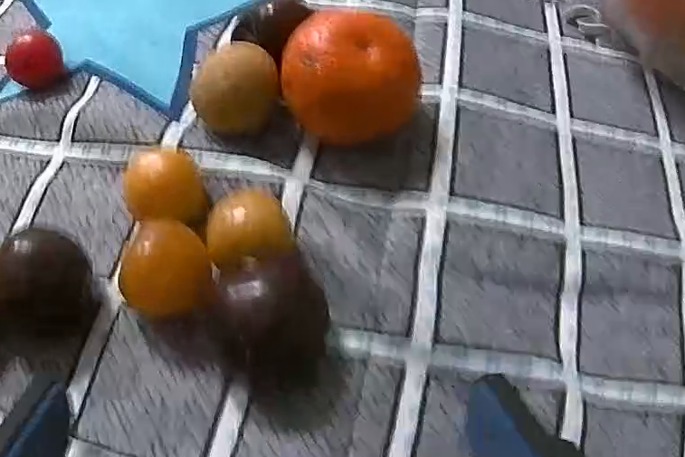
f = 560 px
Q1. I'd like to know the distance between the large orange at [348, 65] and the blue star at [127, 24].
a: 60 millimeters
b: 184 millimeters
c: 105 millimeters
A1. c

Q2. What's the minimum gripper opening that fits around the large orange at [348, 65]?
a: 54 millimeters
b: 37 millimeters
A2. b

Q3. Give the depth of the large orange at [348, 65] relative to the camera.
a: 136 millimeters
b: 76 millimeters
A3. a

